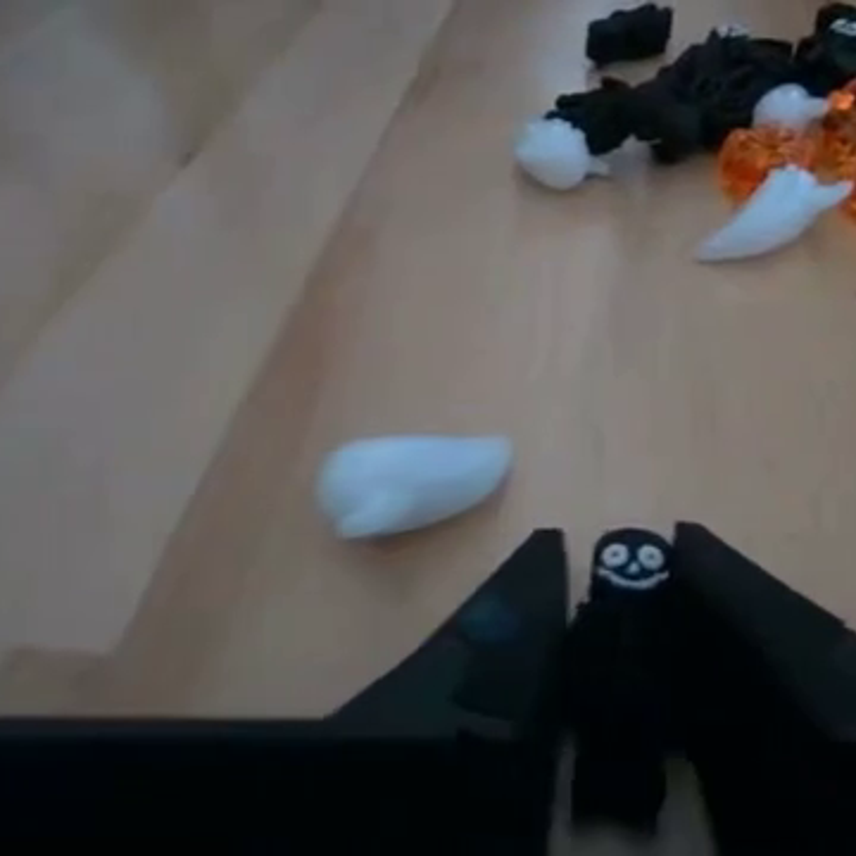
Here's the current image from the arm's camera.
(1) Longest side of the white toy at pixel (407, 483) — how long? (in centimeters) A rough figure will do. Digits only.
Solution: 3
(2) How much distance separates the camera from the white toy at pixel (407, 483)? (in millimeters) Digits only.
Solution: 114
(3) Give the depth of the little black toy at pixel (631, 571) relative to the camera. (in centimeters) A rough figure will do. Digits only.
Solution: 9
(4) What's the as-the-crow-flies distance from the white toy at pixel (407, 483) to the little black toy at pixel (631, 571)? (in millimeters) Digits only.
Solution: 38
